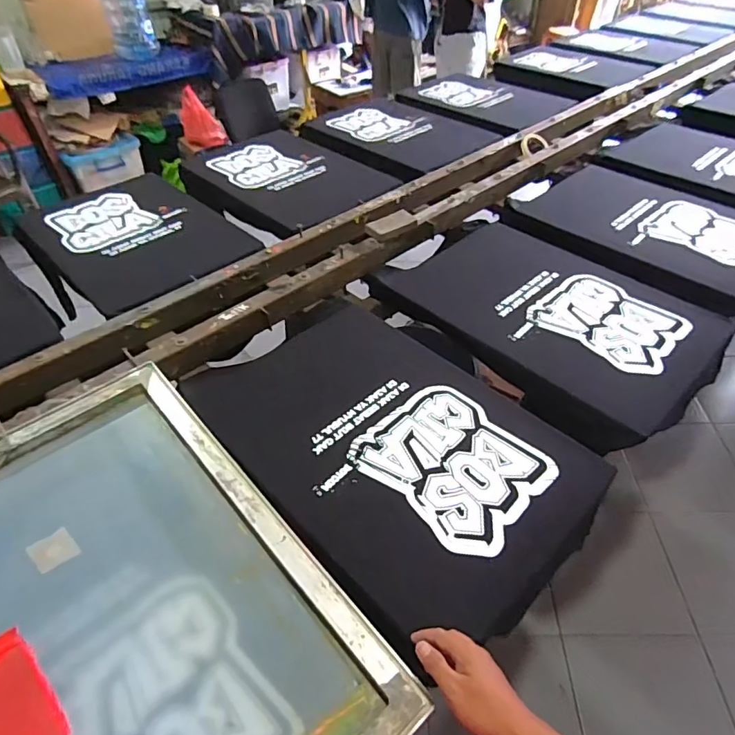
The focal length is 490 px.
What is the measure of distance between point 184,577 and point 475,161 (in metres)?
1.33

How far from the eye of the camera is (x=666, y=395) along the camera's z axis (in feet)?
2.77

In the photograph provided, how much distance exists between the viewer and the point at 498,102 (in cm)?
194.2

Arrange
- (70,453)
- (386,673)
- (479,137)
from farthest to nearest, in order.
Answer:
(479,137), (70,453), (386,673)

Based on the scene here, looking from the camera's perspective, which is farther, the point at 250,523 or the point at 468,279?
the point at 468,279

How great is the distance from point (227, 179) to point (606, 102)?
1337 millimetres

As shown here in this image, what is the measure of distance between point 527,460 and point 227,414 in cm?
47.4

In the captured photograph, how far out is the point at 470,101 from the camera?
1.97 meters

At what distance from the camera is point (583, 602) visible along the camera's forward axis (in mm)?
1574

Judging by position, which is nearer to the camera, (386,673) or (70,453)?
(386,673)

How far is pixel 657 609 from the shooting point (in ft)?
4.79

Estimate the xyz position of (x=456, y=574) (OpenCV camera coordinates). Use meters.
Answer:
(0.118, 0.273, 0.626)

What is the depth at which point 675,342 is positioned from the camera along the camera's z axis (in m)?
0.92

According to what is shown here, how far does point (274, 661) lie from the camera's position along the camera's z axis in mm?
555

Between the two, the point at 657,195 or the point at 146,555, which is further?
the point at 657,195

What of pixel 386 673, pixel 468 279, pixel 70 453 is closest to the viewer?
pixel 386 673

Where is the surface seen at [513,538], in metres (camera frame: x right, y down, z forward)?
(0.200, 0.235, 0.651)

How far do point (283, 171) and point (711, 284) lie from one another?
1.19 meters

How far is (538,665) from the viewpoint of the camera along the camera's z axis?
51.69 inches

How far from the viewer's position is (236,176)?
4.921 ft

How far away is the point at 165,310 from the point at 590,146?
139.9cm

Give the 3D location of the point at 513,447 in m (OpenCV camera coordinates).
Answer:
(0.230, 0.126, 0.758)

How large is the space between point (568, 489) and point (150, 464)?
0.61 m
